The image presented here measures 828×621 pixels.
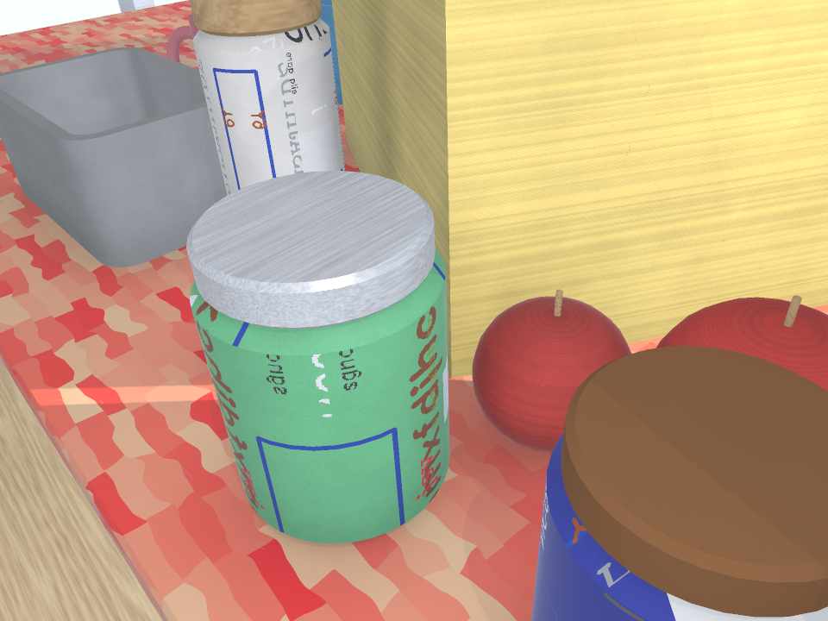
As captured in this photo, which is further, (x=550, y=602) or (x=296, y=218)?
(x=296, y=218)

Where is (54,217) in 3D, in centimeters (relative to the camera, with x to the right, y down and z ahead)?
(-23.7, -6.1, 44.5)

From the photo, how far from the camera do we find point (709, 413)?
14.8 cm

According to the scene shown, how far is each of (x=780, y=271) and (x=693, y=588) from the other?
238 millimetres

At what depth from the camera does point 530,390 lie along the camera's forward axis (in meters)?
0.235

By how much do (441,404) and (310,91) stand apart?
17.0 centimetres

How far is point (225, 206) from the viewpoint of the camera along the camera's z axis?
21.2 centimetres

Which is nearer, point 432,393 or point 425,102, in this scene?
point 432,393

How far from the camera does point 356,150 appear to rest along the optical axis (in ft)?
1.617

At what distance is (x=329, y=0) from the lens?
0.618 metres

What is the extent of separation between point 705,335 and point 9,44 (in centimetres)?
96.2

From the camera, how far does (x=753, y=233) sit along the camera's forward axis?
299mm

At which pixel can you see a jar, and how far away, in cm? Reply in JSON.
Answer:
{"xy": [268, 88], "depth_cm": 30.5}

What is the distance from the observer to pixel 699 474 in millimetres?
135

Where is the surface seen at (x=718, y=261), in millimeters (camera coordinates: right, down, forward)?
(137, -22, 304)

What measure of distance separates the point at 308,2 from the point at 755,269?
0.237 meters

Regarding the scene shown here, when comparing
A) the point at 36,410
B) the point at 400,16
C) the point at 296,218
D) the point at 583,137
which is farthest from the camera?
the point at 36,410

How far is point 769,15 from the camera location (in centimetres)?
24.2
